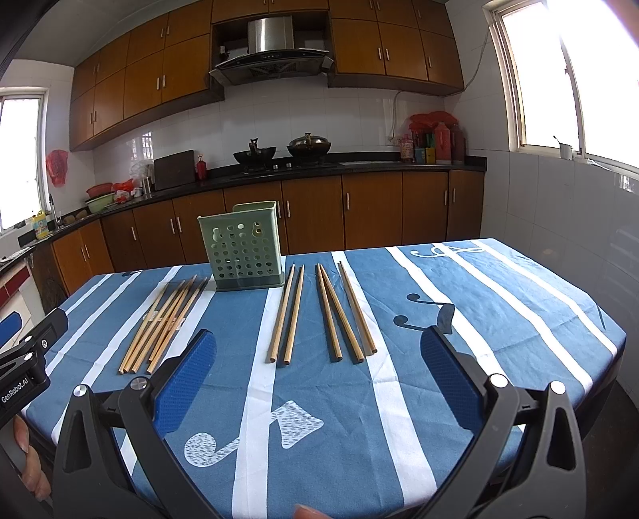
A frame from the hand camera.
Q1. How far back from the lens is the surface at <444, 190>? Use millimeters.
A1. 1573 millimeters

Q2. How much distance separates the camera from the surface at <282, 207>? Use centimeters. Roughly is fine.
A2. 153 centimeters

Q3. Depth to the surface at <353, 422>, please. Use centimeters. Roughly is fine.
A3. 19 centimeters

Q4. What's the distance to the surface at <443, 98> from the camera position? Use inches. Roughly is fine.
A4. 70 inches

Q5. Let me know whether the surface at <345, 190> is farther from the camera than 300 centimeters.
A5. No

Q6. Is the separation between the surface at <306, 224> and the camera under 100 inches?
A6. Yes

